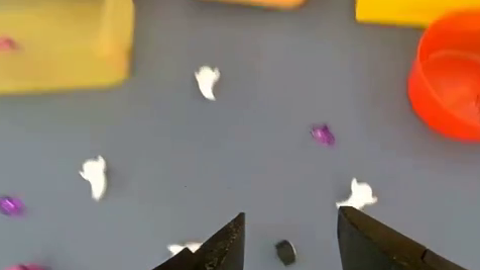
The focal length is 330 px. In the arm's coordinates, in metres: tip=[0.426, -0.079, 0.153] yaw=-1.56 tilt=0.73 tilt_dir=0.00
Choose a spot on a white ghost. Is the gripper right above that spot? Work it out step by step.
White ghost: pixel (207, 75)
Going straight down, the gripper lands at: (265, 265)
Gap right in the image ≈ -0.053 m
Gap up in the image ≈ 0.169 m
Image right, in the arm's axes = (cos(yaw), sin(yaw)) = (cos(-1.56), sin(-1.56)) = (0.011, -1.000)
Image up, in the arm's axes = (-sin(yaw), cos(yaw)) = (1.000, 0.011)
Move = gap right · image right + gap up · image up = -0.053 · (0.011, -1.000) + 0.169 · (1.000, 0.011) = (0.168, 0.055) m
Target = tip + move = (0.426, -0.079) + (0.168, 0.055) = (0.594, -0.024) m
Length of the move = √(0.168² + 0.055²) = 0.177 m
Lined up (within 0.02 m)? 0.177 ≥ 0.02, so no
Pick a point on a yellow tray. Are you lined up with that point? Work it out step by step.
Yellow tray: pixel (395, 1)
Going straight down, the gripper lands at: (265, 265)
Gap right in the image ≈ 0.120 m
Gap up in the image ≈ 0.228 m
Image right, in the arm's axes = (cos(yaw), sin(yaw)) = (cos(-1.56), sin(-1.56)) = (0.011, -1.000)
Image up, in the arm's axes = (-sin(yaw), cos(yaw)) = (1.000, 0.011)
Move = gap right · image right + gap up · image up = 0.120 · (0.011, -1.000) + 0.228 · (1.000, 0.011) = (0.229, -0.117) m
Target = tip + move = (0.426, -0.079) + (0.229, -0.117) = (0.655, -0.196) m
Length of the move = √(0.229² + (-0.117)²) = 0.257 m
Lined up (within 0.02 m)? 0.257 ≥ 0.02, so no
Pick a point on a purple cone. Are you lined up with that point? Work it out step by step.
Purple cone: pixel (322, 132)
Going straight down, the gripper lands at: (265, 265)
Gap right in the image ≈ 0.051 m
Gap up in the image ≈ 0.112 m
Image right, in the arm's axes = (cos(yaw), sin(yaw)) = (cos(-1.56), sin(-1.56)) = (0.011, -1.000)
Image up, in the arm's axes = (-sin(yaw), cos(yaw)) = (1.000, 0.011)
Move = gap right · image right + gap up · image up = 0.051 · (0.011, -1.000) + 0.112 · (1.000, 0.011) = (0.113, -0.050) m
Target = tip + move = (0.426, -0.079) + (0.113, -0.050) = (0.539, -0.129) m
Length of the move = √(0.113² + (-0.050)²) = 0.124 m
Lined up (within 0.02 m)? 0.124 ≥ 0.02, so no
